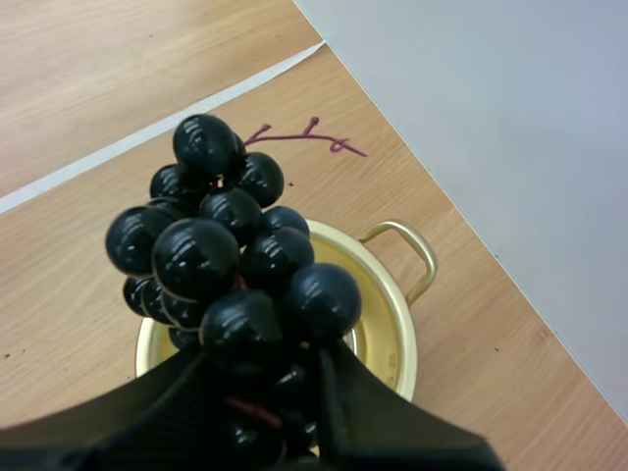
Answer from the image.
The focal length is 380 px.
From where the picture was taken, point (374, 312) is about 0.24 m away.
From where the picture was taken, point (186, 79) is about 0.35 m away.
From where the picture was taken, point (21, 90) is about 0.32 m away.
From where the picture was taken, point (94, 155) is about 0.32 m away.
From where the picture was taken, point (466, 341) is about 0.32 m away.
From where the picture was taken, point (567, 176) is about 0.29 m away.
